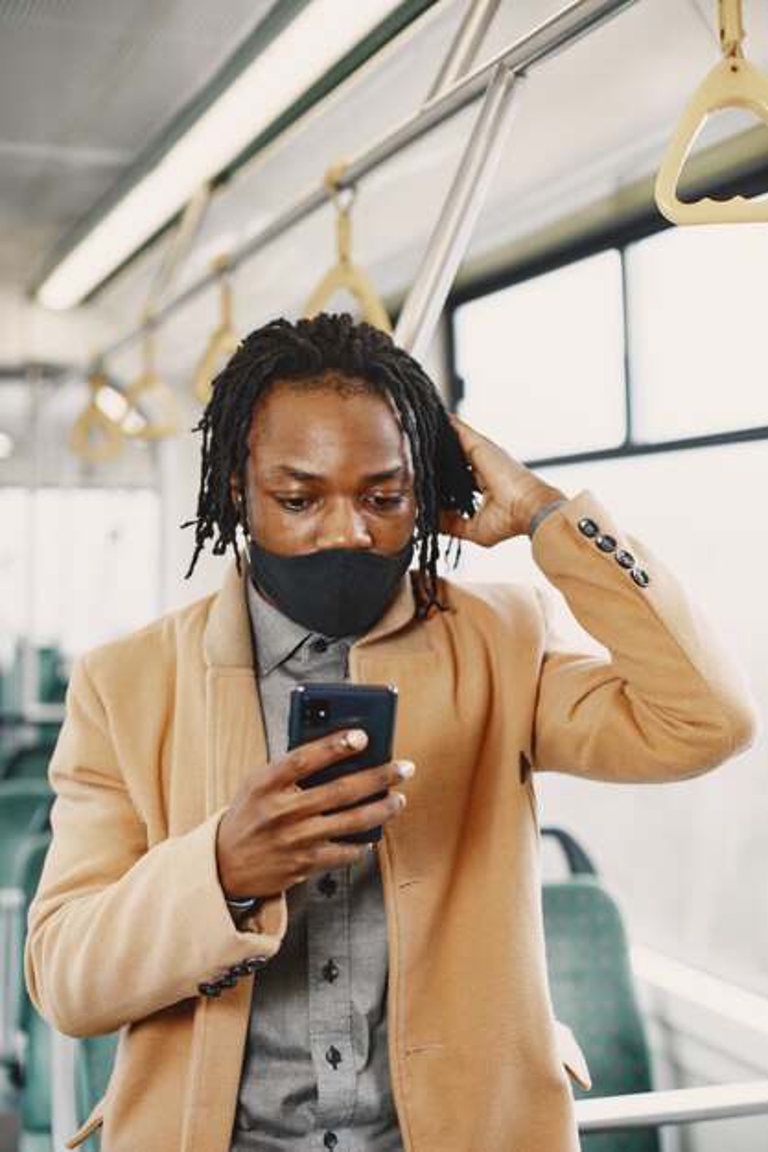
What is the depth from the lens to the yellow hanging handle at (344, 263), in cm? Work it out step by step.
Edges: (342, 163), (388, 334)
Actual size across the line of sight ≈ 29.0 cm
Size in pixels = √((388 - 342)² + (334 - 163)²) = 177 px
Focal length ≈ 1420 px
Depth = focal length · actual size / size in pixels = 1420 · 29.0 / 177 = 232.7 cm
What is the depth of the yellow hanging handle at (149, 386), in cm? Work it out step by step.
Edges: (145, 320), (178, 430)
Actual size across the line of sight ≈ 32.0 cm
Size in pixels = √((178 - 145)² + (430 - 320)²) = 115 px
Depth = focal length · actual size / size in pixels = 1420 · 32.0 / 115 = 395.1 cm
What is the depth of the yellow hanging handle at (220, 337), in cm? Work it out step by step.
Edges: (227, 256), (201, 404)
Actual size across the line of sight ≈ 33.0 cm
Size in pixels = √((227 - 201)² + (404 - 256)²) = 150 px
Depth = focal length · actual size / size in pixels = 1420 · 33.0 / 150 = 312.4 cm
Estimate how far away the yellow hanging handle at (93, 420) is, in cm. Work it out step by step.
Edges: (104, 373), (76, 455)
Actual size across the line of sight ≈ 27.5 cm
Size in pixels = √((104 - 76)² + (455 - 373)²) = 87 px
Depth = focal length · actual size / size in pixels = 1420 · 27.5 / 87 = 448.9 cm
